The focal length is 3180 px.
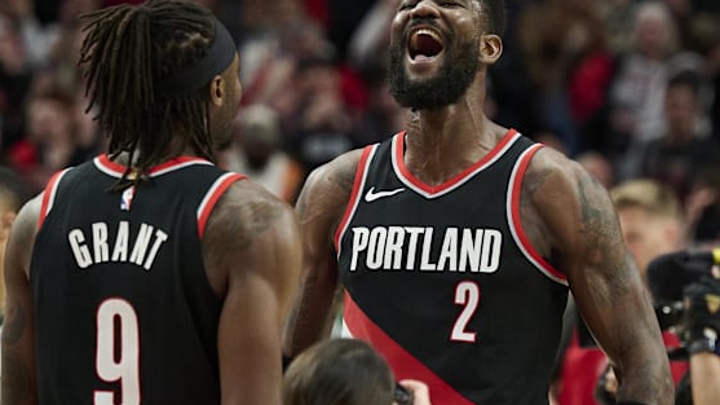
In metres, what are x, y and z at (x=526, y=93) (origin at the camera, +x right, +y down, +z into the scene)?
(1.29, -0.84, 24.70)

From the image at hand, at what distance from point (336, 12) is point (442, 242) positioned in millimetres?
18027

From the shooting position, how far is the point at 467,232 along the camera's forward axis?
911cm

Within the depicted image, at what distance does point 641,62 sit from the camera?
24.5 meters

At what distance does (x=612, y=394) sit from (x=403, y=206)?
6.35 ft

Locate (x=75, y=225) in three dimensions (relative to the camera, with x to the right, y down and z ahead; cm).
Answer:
(-72, 6, 808)

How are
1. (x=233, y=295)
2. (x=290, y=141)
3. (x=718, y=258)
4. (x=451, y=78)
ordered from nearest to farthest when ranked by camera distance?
(x=233, y=295) → (x=451, y=78) → (x=718, y=258) → (x=290, y=141)

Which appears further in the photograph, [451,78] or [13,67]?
[13,67]

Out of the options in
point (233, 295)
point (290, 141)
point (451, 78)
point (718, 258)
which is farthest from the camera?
point (290, 141)

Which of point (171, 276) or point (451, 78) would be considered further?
point (451, 78)

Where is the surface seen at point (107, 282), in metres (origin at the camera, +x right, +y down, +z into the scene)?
(-0.63, 0.20, 7.92)

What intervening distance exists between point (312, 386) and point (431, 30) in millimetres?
2356

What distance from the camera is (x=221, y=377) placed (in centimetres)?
772

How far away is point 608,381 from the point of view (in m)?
11.1

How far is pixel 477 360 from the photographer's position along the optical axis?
9.00 metres

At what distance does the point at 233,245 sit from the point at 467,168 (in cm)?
180

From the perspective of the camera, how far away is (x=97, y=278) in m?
7.96

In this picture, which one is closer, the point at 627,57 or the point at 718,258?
the point at 718,258

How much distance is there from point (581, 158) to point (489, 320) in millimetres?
14269

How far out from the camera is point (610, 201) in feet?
29.9

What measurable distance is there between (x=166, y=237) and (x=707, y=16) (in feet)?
61.3

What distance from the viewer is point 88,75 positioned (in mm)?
8524

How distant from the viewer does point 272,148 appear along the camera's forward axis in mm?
22041
